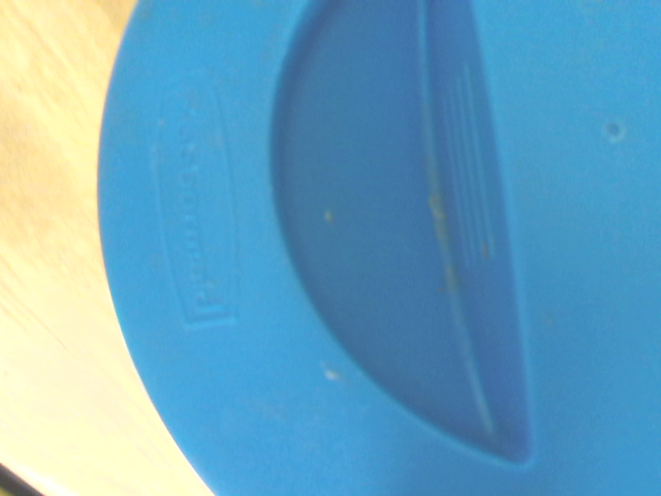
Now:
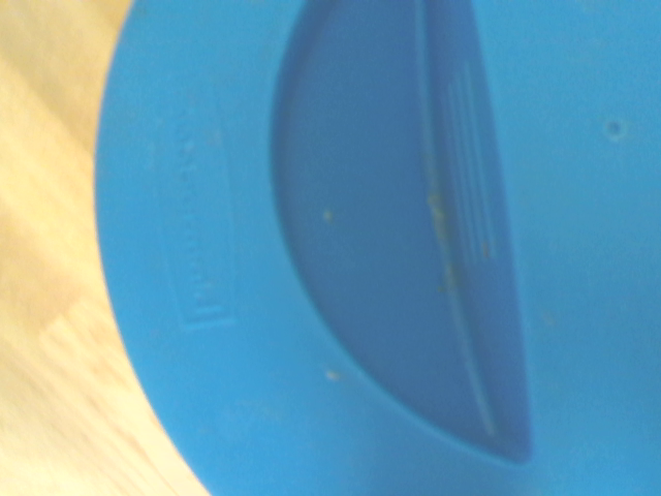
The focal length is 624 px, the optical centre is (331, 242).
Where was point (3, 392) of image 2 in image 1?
[22, 337]
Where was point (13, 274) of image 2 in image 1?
[56, 214]
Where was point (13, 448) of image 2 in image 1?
[24, 395]
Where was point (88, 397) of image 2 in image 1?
[116, 352]
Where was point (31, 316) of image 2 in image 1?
[69, 263]
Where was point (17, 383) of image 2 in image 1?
[39, 331]
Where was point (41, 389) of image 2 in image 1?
[66, 339]
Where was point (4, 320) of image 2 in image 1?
[36, 263]
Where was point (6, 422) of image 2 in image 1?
[20, 368]
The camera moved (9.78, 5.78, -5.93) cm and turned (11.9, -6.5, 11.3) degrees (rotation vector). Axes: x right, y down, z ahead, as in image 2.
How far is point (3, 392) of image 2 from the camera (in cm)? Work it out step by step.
In image 1: (22, 337)
Lens distortion: small
Without the rotation = (22, 337) rotated by (-11.9, 6.5, -11.3) degrees = (126, 522)
Parallax in y = 522 − 392 = 130 px
Pixels from centre = 522 − 242 = 280 px
Depth = (focal length × move down − pixels from centre × move ahead) / parallax = (624 × 5.78 − 280 × (-5.93)) / 130 = (3606.72 − (-1660.4)) / 130 = 5267.12 / 130 = 40.5 cm
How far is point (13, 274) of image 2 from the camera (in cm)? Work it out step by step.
In image 1: (56, 214)
Lens distortion: small
Without the rotation = (56, 214) rotated by (-11.9, 6.5, -11.3) degrees = (144, 389)
Parallax in x = 144 − 13 = 131 px
Pixels from centre = 144 − 331 = -187 px
Depth = (focal length × move right − pixels from centre × move ahead) / parallax = (624 × 9.78 − (-187) × (-5.93)) / 131 = (6102.72 − 1108.91) / 131 = 4993.81 / 131 = 38.1 cm
